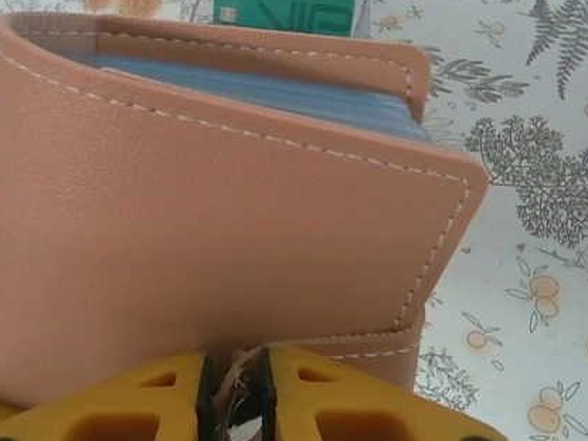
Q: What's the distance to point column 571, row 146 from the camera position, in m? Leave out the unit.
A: 0.313
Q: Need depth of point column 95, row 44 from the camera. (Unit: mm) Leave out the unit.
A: 87
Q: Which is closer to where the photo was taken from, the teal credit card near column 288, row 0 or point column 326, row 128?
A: point column 326, row 128
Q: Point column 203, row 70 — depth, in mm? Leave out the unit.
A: 91
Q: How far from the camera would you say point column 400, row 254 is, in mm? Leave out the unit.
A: 85
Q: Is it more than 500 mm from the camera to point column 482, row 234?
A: no
